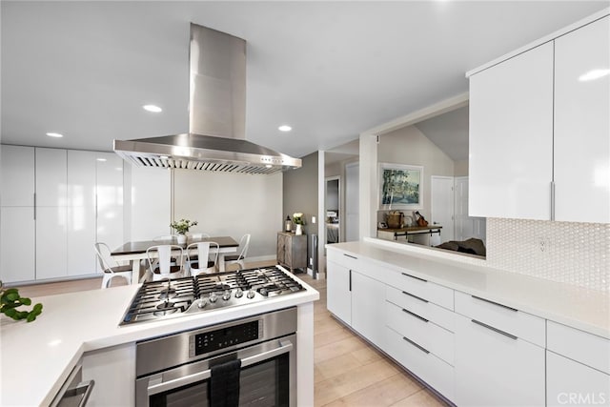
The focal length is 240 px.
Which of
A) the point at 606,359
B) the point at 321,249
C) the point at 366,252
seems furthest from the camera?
the point at 321,249

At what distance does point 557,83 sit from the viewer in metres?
1.34

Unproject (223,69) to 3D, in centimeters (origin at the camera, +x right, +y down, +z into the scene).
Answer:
(-49, -80, 144)

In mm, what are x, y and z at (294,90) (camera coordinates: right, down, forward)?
(-95, -979, 2088)

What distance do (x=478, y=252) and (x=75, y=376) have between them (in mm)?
3611

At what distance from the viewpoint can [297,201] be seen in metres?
5.27

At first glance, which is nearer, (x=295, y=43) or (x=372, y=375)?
(x=295, y=43)

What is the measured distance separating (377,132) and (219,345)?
2.85 meters

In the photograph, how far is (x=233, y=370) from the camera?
3.69 feet

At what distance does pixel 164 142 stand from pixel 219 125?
0.33 metres

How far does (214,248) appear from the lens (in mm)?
3600

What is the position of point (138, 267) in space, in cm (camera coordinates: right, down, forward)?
(-225, 86, 327)

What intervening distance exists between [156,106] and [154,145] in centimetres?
161

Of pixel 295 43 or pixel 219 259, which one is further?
pixel 219 259

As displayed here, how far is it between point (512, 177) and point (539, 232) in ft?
1.61

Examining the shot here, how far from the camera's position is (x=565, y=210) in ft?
4.36

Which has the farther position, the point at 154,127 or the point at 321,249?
the point at 321,249

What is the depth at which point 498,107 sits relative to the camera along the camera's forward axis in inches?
63.5

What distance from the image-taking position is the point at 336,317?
2904mm

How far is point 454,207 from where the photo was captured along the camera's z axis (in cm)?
474

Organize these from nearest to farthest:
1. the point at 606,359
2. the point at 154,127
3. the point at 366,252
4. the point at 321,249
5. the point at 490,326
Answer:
the point at 606,359 < the point at 490,326 < the point at 366,252 < the point at 154,127 < the point at 321,249

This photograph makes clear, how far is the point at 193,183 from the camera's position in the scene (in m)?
5.14

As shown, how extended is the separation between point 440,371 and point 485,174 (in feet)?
4.62
